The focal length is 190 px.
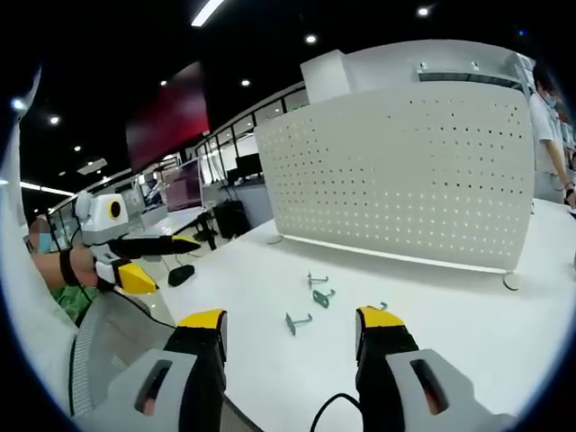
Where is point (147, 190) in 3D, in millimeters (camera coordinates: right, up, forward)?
(-4153, 927, 4286)

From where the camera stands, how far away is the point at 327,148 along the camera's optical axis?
0.405m

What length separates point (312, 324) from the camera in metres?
0.281

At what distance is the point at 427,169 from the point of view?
276 mm

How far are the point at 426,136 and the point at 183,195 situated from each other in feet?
3.125

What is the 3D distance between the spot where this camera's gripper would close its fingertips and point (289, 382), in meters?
0.165

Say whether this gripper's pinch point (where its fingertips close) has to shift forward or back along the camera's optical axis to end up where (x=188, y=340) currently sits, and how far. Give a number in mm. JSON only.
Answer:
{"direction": "back", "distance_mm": 65}

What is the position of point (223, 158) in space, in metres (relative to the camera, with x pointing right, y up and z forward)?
(-2.065, 1.949, 5.344)

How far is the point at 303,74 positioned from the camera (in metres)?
2.275

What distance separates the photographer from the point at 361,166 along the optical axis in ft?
1.210

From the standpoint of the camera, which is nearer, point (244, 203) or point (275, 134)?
point (275, 134)

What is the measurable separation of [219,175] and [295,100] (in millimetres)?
3346

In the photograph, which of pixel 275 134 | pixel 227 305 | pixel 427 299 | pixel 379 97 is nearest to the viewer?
pixel 427 299

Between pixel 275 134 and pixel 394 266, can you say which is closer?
pixel 394 266

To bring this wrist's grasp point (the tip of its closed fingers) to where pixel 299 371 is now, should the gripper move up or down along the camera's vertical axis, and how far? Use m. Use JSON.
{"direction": "down", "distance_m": 0.146}

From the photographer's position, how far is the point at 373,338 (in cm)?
6.6

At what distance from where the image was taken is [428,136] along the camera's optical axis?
0.248 m

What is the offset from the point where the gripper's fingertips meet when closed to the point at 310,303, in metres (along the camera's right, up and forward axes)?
(0.024, -0.095, 0.201)

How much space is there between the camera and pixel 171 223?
740 millimetres

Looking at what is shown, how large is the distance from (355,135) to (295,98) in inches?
147.26

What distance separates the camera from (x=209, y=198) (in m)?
4.865

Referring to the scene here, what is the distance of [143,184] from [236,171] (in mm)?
3785

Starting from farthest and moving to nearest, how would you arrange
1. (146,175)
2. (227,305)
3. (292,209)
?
(146,175) → (292,209) → (227,305)

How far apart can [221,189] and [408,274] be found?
297.6cm

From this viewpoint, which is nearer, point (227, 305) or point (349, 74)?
point (227, 305)

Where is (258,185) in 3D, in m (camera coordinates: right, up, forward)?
(-0.405, 0.459, 2.333)

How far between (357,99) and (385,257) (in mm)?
355
